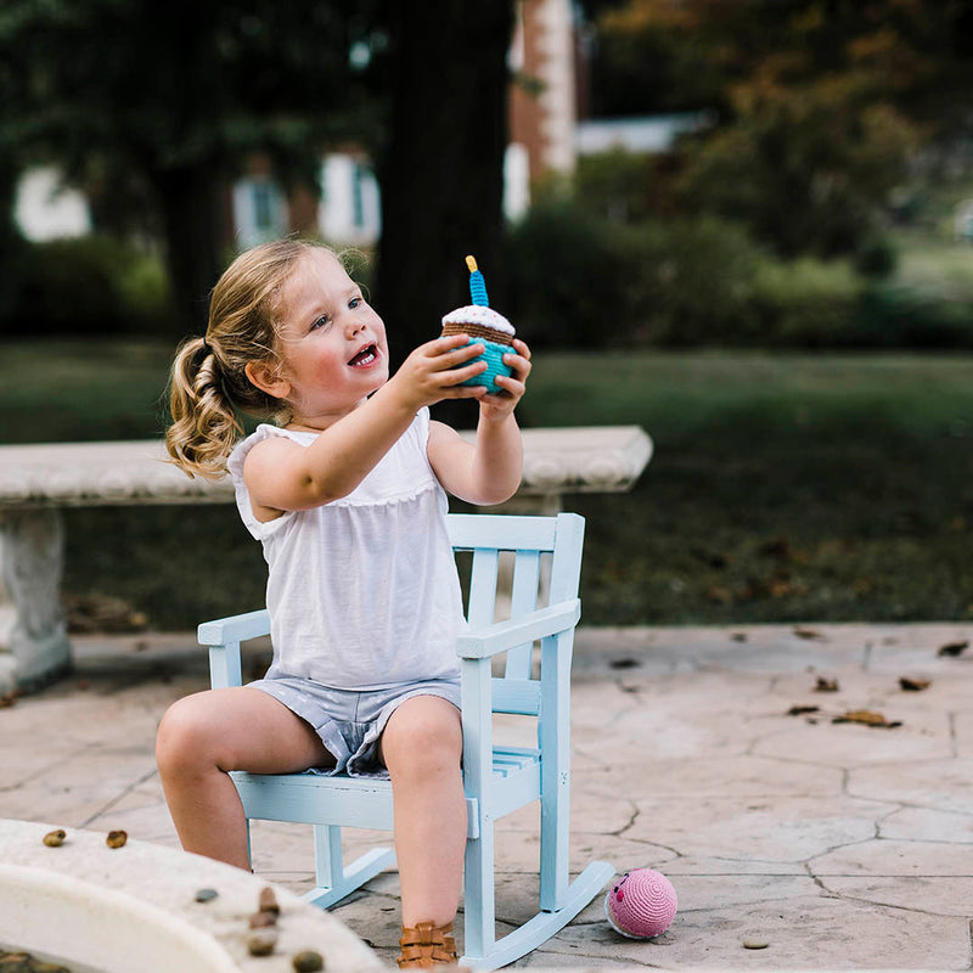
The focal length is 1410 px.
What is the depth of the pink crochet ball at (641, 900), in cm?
281.2
